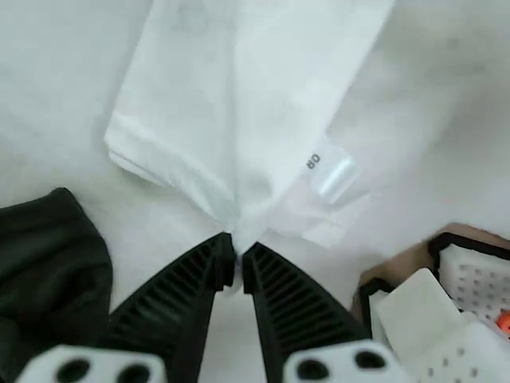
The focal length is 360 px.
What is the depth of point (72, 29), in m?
0.177
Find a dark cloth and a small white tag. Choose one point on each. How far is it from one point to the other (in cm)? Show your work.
Dark cloth: pixel (56, 262), depth ≈ 22.0 cm
Small white tag: pixel (331, 171), depth ≈ 20.8 cm
Difference across the image ≈ 17.5 cm
Depth difference = 22.0 - 20.8 = 1.2 cm
Total distance = sqrt(difference across the image^2 + depth difference^2) = sqrt(17.5^2 + 1.2^2) = 17.5 cm
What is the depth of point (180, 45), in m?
0.177
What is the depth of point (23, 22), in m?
0.175
